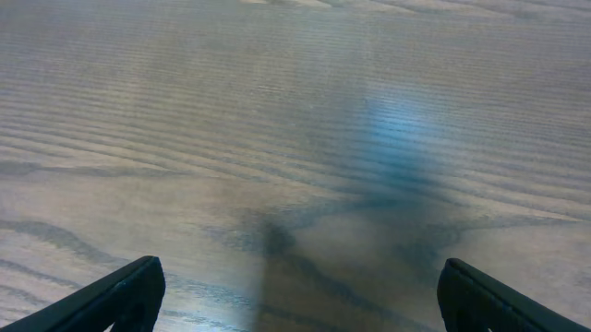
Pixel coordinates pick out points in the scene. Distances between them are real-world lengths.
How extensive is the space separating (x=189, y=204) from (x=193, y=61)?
12.8 centimetres

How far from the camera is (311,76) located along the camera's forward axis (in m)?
0.240

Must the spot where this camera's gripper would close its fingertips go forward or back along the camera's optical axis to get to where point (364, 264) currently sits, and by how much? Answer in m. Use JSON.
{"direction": "forward", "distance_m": 0.082}

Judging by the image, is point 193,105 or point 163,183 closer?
point 163,183

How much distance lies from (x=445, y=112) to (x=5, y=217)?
0.317 meters

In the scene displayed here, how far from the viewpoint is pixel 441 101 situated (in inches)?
8.80

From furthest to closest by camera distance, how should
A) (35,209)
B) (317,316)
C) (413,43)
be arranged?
1. (413,43)
2. (35,209)
3. (317,316)

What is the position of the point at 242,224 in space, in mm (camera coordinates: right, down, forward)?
(-35, 37, 192)

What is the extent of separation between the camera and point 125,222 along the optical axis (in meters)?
0.196

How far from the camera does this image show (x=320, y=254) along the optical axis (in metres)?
0.181

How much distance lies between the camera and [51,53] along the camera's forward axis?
26.7 centimetres

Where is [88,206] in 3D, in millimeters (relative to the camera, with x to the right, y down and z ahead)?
(-142, 27, 202)

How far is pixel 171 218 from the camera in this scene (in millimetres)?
196

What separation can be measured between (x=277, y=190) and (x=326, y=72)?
0.351 feet

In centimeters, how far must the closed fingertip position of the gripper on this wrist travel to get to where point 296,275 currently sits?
8.7

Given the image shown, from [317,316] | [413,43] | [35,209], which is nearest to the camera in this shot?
[317,316]

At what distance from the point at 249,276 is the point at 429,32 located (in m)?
0.241

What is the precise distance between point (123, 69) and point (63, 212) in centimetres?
12.6

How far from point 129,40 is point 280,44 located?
138 millimetres

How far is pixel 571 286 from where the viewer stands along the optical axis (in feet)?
0.548

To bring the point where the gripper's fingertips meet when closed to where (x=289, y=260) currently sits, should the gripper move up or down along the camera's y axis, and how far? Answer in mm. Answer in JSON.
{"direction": "down", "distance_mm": 23}

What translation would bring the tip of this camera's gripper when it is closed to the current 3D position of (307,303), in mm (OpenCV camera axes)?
(6, 44, 75)

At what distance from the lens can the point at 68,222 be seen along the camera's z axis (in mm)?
198

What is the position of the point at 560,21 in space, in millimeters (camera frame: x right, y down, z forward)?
(222, -123, 252)

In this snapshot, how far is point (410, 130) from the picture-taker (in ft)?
0.704

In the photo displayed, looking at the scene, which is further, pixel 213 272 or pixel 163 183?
pixel 163 183

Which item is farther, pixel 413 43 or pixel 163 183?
pixel 413 43
